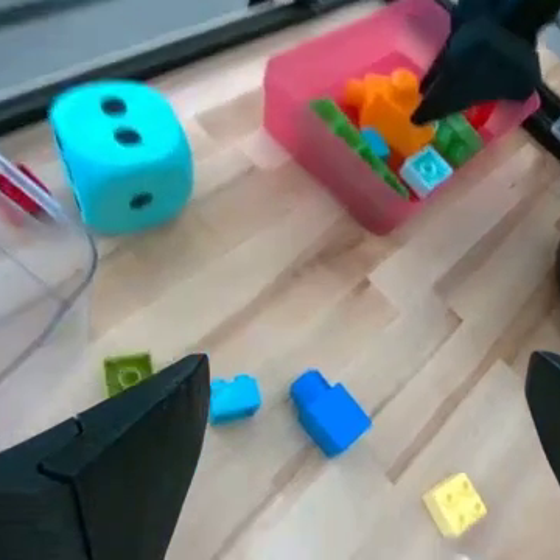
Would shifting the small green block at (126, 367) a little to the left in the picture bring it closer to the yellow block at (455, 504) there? no
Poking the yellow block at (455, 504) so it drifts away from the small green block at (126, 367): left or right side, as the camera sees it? left
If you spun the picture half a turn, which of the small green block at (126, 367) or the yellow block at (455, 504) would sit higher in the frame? the yellow block
